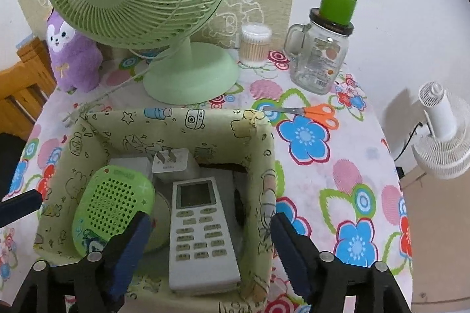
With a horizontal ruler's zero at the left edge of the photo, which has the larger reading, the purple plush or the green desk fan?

The green desk fan

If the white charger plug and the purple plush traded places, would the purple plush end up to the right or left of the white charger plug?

Right

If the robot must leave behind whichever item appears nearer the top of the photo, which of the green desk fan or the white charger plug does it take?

The white charger plug

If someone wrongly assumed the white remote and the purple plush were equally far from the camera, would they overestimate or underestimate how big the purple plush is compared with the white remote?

Underestimate

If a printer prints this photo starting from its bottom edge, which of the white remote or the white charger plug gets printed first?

The white remote

